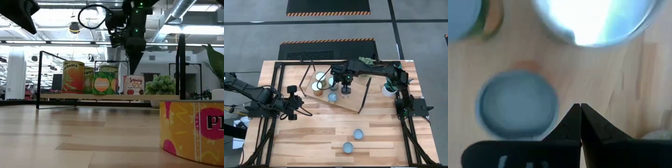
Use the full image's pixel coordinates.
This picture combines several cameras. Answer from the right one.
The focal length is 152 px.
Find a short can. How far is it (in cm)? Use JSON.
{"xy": [517, 104], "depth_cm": 17.1}
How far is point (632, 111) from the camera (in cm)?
25.1
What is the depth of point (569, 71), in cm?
17.4
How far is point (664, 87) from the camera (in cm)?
24.8
